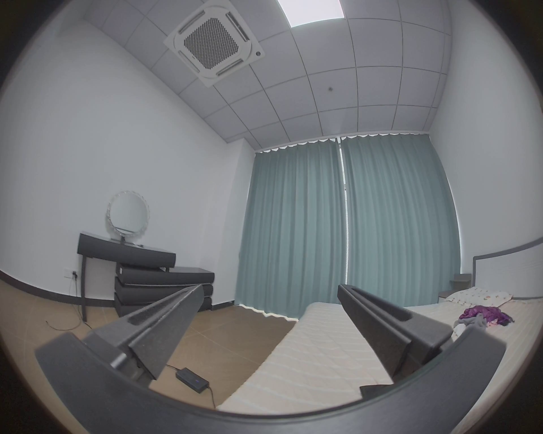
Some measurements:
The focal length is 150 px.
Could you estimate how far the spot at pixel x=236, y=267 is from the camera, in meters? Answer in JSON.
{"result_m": 2.266}

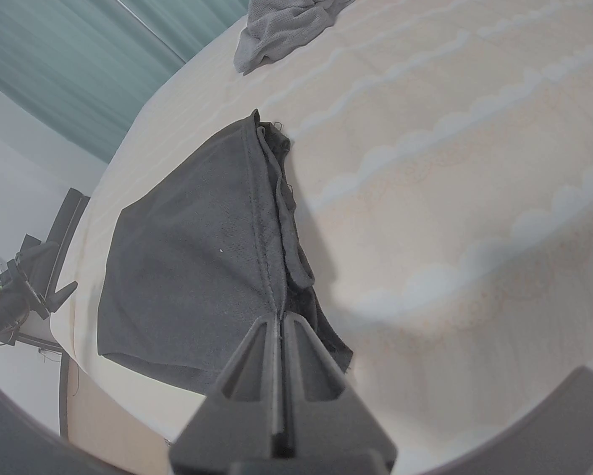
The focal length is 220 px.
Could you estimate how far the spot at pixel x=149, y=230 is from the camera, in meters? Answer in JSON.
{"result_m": 0.185}

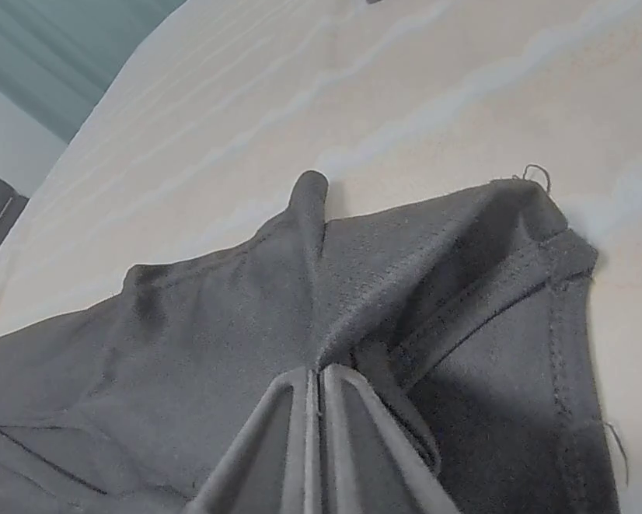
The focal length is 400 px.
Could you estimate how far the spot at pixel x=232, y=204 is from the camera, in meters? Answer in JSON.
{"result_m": 0.231}

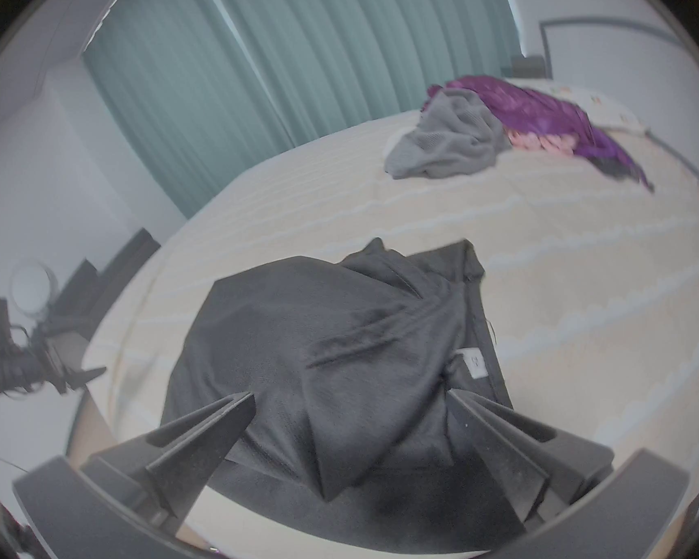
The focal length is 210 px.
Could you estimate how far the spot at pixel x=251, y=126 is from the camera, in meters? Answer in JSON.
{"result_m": 1.303}

